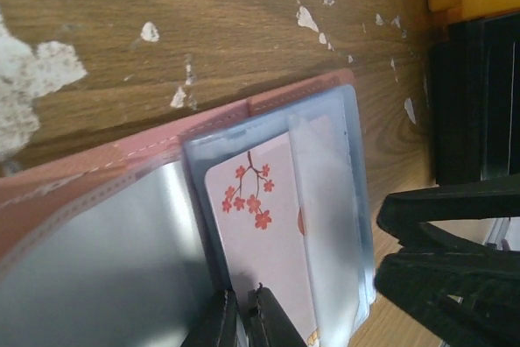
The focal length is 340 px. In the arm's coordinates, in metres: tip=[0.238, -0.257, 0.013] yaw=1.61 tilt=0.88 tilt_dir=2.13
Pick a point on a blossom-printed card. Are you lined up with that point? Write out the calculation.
Blossom-printed card: pixel (250, 187)
Where the gripper would land if lowered straight down: (239, 310)
Gap right in the picture: about 0.006 m
Gap up in the picture: about 0.034 m
Picture right, in the arm's axes = (cos(yaw), sin(yaw)) = (cos(1.61), sin(1.61)) = (-0.039, 0.999)
Picture up, in the arm's axes = (-sin(yaw), cos(yaw)) = (-0.999, -0.039)
Move = gap right * picture right + gap up * picture up = 0.006 * (-0.039, 0.999) + 0.034 * (-0.999, -0.039) = (-0.034, 0.005) m
New position = tip + move = (0.238, -0.257) + (-0.034, 0.005) = (0.204, -0.252) m
Distance to move = sqrt((-0.034)^2 + 0.005^2) = 0.034 m
Lined up (within 0.02 m)? 0.034 >= 0.02, so no
